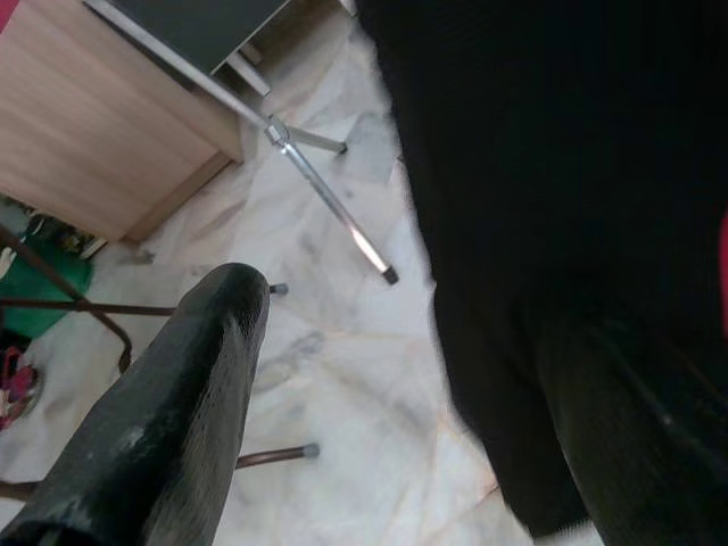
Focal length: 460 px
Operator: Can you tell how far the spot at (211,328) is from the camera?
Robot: 0.071 metres
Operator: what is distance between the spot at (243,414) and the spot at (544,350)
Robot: 0.058 metres
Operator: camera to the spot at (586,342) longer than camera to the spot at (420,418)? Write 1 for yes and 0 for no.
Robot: 0
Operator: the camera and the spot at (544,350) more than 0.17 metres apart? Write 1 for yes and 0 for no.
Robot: 0
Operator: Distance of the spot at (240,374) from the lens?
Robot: 0.078 metres
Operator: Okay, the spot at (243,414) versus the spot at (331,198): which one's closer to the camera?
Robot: the spot at (243,414)
